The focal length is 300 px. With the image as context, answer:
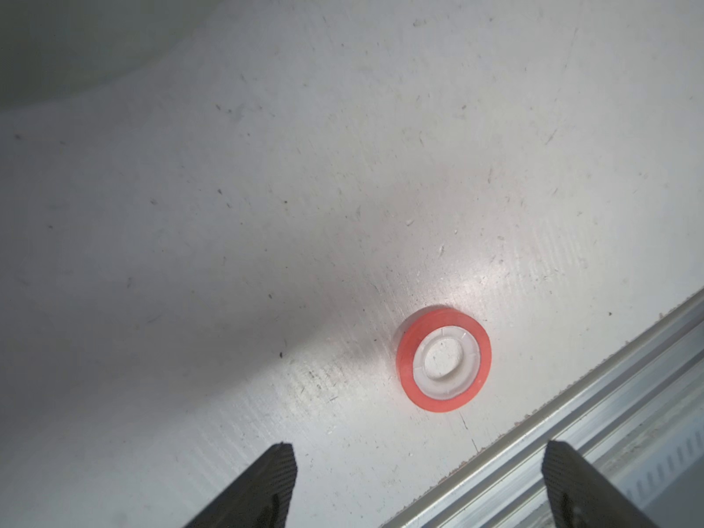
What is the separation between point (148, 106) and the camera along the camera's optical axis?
5.23 inches

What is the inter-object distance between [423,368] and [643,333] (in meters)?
0.169

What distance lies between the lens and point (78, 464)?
14.4 cm

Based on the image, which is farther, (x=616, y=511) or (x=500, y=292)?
(x=500, y=292)

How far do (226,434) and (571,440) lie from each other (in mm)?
214

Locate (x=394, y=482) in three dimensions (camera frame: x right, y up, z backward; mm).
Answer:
(26, -120, -165)

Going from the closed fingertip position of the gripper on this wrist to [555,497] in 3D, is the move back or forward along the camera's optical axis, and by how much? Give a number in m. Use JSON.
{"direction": "back", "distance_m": 0.021}

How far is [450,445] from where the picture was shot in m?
0.167

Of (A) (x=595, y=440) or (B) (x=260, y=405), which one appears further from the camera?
(A) (x=595, y=440)

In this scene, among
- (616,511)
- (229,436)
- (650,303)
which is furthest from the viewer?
(650,303)

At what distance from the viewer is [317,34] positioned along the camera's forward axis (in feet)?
0.448

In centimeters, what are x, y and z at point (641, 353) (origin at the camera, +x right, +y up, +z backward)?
(20.7, -6.0, -17.6)

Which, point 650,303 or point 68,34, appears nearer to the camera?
point 68,34

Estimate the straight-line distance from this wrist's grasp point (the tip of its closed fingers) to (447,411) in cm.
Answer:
7.7

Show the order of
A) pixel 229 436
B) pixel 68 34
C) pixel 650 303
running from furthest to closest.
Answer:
pixel 650 303 > pixel 229 436 > pixel 68 34

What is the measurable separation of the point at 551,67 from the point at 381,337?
16.5 centimetres

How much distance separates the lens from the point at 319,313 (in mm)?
149

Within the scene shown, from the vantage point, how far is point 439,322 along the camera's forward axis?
155mm

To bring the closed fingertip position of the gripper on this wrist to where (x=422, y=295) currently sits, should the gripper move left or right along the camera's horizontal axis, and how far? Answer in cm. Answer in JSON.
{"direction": "right", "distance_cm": 2.2}

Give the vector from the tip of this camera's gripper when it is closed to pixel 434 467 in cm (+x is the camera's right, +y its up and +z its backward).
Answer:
(3.3, -6.0, -7.7)

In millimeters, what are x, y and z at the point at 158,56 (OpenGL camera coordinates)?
(-71, 73, -132)

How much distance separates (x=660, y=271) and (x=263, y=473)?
0.850ft

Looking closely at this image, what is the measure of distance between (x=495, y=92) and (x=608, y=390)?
19.8cm

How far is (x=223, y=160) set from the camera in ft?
0.451

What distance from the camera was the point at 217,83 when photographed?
13.5 cm

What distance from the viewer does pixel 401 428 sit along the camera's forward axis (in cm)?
16.1

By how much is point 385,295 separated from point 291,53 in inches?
4.27
